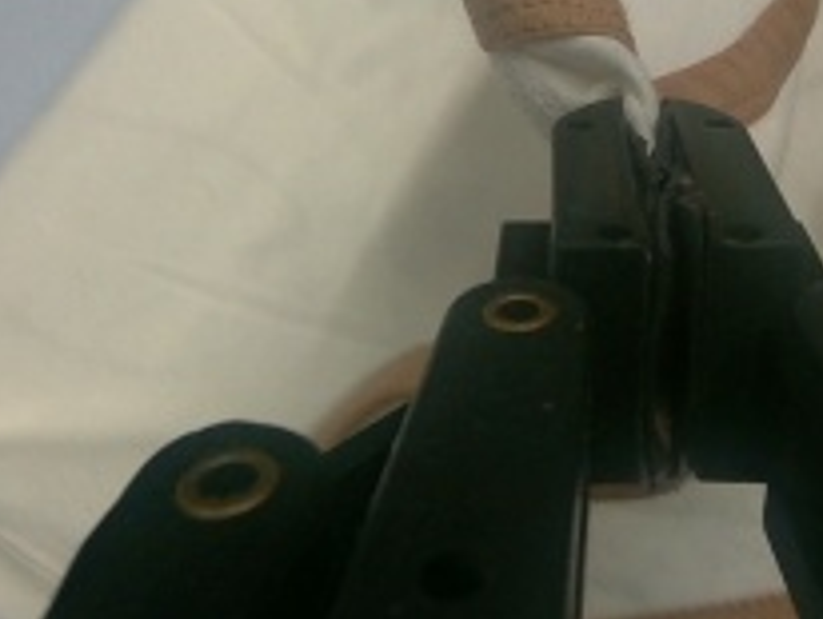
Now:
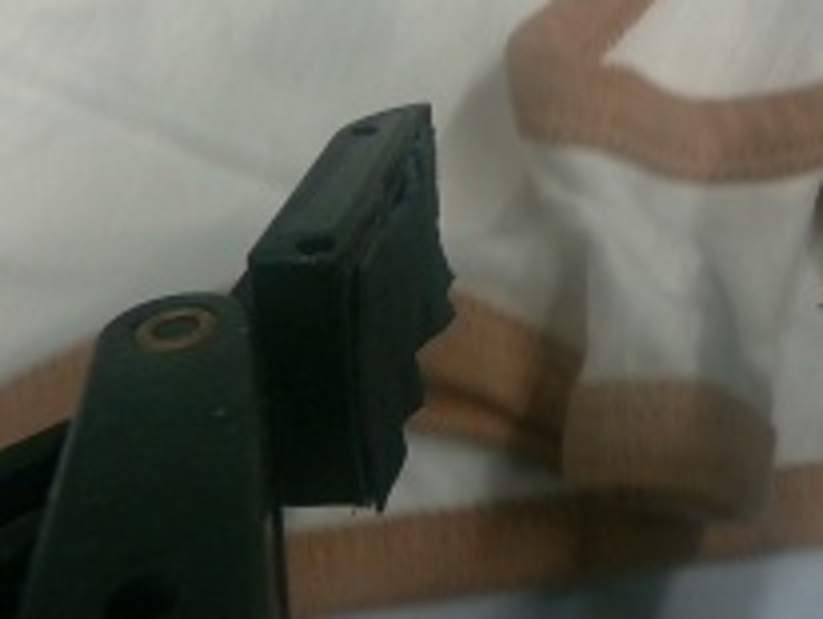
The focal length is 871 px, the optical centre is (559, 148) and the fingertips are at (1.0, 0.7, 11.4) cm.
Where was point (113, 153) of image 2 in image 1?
[289, 345]
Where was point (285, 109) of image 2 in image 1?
[409, 292]
